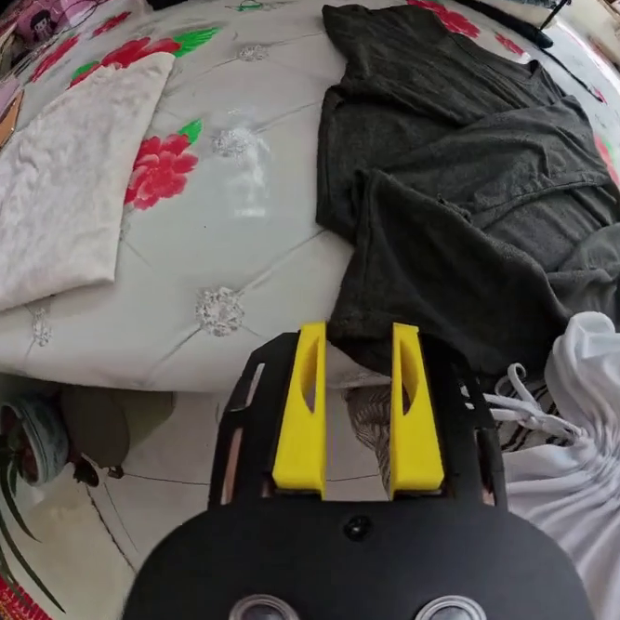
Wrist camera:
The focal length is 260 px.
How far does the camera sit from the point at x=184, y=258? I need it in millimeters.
198
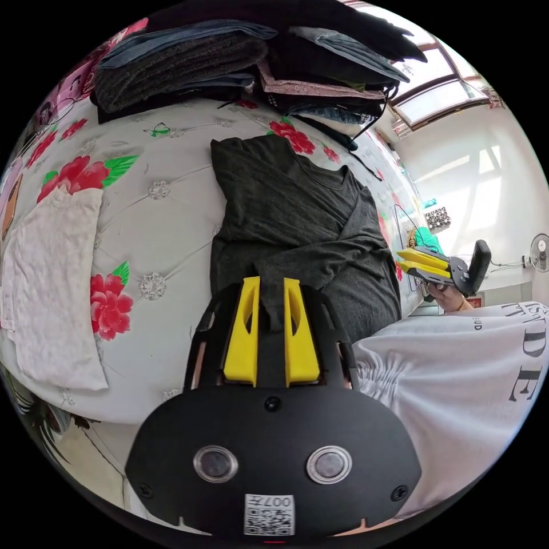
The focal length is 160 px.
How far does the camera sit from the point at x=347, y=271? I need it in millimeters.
362
